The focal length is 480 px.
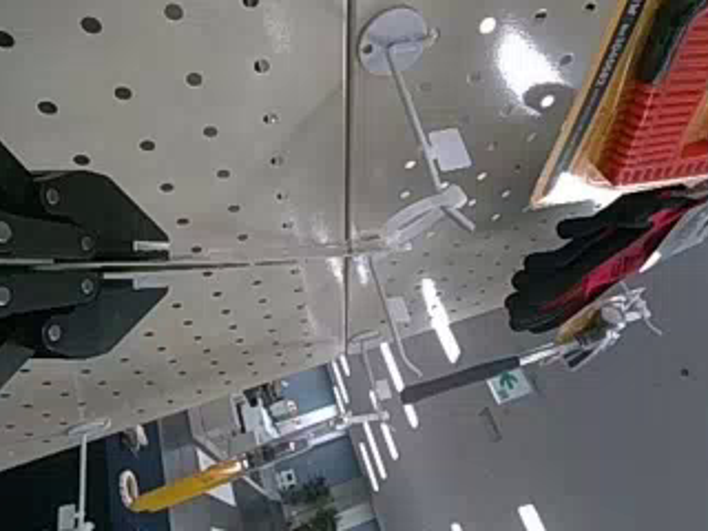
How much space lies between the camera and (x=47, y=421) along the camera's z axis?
0.42 meters

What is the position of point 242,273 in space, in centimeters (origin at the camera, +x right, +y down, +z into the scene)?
(-7.7, 0.5, 33.6)

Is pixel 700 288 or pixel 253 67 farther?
pixel 700 288

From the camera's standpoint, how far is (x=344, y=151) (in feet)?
0.89

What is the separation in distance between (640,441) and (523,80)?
2046 millimetres

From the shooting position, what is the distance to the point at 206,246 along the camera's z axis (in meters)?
0.30

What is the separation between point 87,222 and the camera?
118 millimetres

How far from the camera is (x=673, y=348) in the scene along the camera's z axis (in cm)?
166.5

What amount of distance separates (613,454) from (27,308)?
2358mm

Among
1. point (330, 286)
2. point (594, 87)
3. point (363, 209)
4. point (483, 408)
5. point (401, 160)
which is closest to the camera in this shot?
point (594, 87)

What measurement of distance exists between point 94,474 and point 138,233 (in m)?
1.67

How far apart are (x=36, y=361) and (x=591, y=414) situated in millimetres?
2254

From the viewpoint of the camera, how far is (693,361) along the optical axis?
5.231ft

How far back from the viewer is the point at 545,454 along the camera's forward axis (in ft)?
8.05

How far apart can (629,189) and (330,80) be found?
0.15 meters

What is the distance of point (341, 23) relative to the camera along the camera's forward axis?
205 millimetres

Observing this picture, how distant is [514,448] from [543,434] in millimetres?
305

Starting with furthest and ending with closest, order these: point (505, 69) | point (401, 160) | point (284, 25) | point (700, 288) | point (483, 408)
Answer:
1. point (483, 408)
2. point (700, 288)
3. point (401, 160)
4. point (505, 69)
5. point (284, 25)

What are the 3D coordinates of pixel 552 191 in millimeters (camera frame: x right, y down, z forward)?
(88, -33, 212)

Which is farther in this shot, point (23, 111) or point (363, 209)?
point (363, 209)

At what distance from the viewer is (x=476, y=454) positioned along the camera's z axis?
3152 mm

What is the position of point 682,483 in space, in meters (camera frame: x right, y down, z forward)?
(1.176, 0.783, 1.672)
